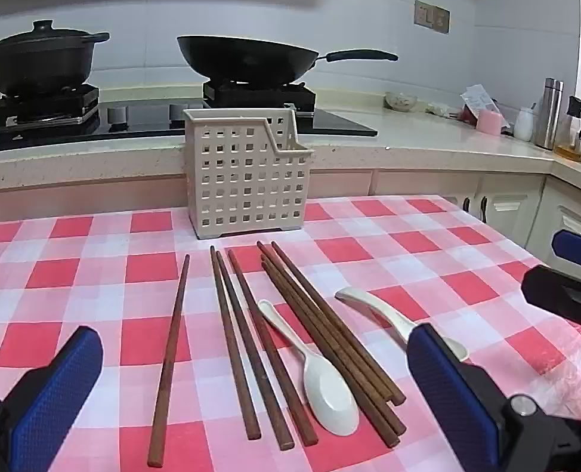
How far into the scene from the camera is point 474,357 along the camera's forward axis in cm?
28.6

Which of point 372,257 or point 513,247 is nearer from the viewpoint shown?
point 372,257

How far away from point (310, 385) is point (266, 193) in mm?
263

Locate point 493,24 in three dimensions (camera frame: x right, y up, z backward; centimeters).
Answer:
(80.7, 79.5, -109.2)

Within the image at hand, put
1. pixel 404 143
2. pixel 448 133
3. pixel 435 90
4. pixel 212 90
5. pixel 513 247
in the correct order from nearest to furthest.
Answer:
1. pixel 513 247
2. pixel 404 143
3. pixel 212 90
4. pixel 448 133
5. pixel 435 90

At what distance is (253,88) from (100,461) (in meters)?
0.69

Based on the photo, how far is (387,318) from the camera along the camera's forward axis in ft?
1.02

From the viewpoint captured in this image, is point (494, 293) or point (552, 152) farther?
point (552, 152)

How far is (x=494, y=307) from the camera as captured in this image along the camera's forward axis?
357 millimetres

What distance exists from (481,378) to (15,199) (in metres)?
0.56

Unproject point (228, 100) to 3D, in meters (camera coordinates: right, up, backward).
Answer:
(-0.115, 0.260, -0.667)

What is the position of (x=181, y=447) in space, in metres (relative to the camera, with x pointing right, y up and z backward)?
(-0.064, -0.132, -0.194)

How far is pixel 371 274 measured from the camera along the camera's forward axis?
402 mm

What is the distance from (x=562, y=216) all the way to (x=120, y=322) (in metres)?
1.03

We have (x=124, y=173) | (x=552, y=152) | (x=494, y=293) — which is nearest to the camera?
(x=494, y=293)

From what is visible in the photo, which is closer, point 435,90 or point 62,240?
point 62,240

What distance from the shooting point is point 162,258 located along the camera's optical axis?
15.48 inches

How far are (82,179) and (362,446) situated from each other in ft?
1.46

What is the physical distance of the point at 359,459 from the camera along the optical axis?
199 millimetres

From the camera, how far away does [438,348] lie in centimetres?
9.7

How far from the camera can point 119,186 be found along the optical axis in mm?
469

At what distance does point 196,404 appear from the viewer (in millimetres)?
227

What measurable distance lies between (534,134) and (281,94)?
89.6 centimetres
